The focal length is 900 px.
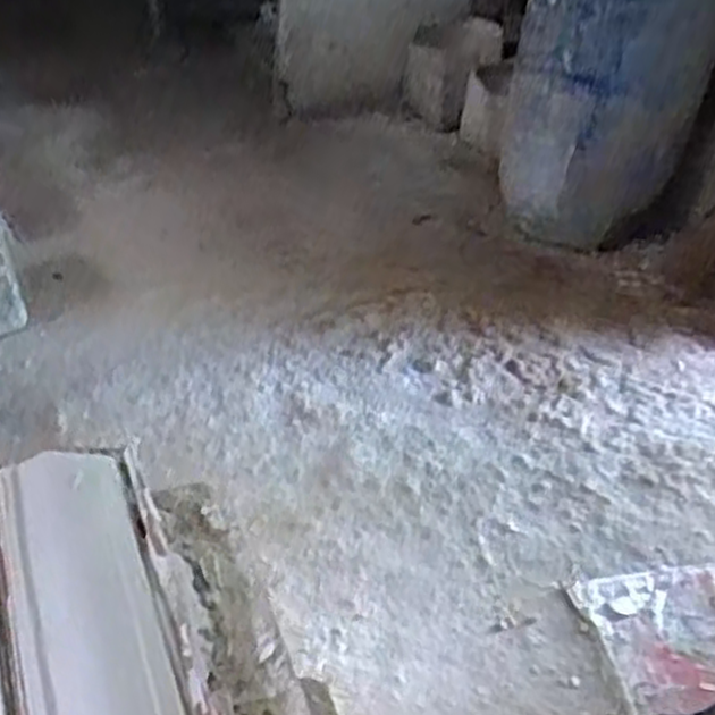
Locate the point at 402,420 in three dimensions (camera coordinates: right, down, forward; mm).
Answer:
(103, 154, 2158)

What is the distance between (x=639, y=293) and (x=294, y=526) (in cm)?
140.6

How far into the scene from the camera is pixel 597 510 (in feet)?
6.56

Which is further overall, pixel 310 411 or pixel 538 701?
pixel 310 411

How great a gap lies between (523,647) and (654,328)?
4.173ft

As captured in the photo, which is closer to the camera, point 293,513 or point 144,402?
point 293,513

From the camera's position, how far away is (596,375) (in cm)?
232.4

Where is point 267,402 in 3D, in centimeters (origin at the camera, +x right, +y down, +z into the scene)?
(-22.3, 11.3, 220.1)

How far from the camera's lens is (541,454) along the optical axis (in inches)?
83.77

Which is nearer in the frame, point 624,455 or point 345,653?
point 345,653

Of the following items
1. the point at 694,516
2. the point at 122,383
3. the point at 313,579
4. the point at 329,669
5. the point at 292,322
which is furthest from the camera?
the point at 292,322

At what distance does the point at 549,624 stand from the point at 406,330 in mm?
1021

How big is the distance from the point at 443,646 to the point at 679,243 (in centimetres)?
161.0

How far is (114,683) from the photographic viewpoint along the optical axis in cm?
52.5

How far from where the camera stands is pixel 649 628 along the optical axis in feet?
5.61

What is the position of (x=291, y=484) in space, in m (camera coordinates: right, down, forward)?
(-0.149, 0.283, 1.982)

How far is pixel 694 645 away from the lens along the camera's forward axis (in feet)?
5.57

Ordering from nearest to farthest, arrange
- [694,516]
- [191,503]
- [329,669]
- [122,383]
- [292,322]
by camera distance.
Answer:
[191,503] < [329,669] < [694,516] < [122,383] < [292,322]

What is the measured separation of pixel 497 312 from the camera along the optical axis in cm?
255.9

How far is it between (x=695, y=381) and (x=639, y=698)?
1014 millimetres

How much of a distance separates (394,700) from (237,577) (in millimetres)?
977

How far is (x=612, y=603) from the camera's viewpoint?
1761 millimetres

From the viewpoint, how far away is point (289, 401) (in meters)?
2.22
